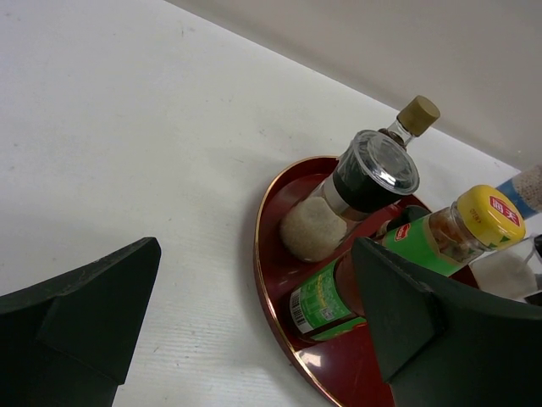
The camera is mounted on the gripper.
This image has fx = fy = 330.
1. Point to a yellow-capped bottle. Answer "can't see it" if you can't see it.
(x=406, y=249)
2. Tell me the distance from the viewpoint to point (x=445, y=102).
642 millimetres
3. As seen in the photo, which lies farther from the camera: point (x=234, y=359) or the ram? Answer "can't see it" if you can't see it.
can't see it
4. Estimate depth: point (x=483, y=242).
160 millimetres
